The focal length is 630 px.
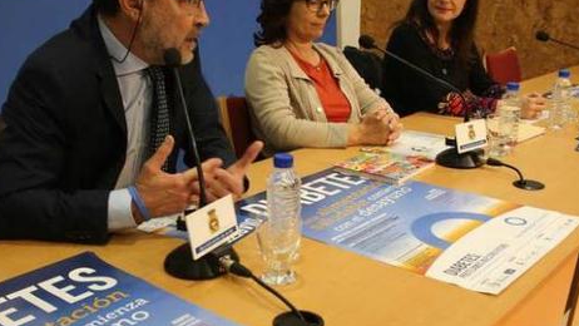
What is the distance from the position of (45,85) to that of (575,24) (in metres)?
3.08

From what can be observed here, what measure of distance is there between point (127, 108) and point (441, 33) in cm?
160

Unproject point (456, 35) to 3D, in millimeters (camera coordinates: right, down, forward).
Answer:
(704, -530, 2685)

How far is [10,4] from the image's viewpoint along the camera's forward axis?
2482 mm

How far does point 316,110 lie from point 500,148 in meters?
0.60

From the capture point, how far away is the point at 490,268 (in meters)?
1.05

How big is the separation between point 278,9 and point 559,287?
1.24m

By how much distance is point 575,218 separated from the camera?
4.20 feet

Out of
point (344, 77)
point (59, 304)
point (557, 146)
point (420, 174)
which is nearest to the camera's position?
point (59, 304)

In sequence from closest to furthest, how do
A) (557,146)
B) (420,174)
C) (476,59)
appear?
(420,174), (557,146), (476,59)

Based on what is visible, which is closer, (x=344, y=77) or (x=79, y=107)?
(x=79, y=107)

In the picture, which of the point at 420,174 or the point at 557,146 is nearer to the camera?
the point at 420,174

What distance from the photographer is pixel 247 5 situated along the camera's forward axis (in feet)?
11.1

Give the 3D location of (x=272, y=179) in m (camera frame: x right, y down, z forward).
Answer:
(-0.03, 0.03, 1.22)

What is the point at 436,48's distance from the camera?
8.59ft

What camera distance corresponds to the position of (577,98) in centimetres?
253

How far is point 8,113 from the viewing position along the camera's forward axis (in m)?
1.30

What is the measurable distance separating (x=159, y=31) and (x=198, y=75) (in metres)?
0.35

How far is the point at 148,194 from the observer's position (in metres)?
1.16

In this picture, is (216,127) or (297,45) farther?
(297,45)

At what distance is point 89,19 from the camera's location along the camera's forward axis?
4.65 ft

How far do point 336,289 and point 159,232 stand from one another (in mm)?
400

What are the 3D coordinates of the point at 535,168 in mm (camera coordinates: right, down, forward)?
(639, 16, 1624)
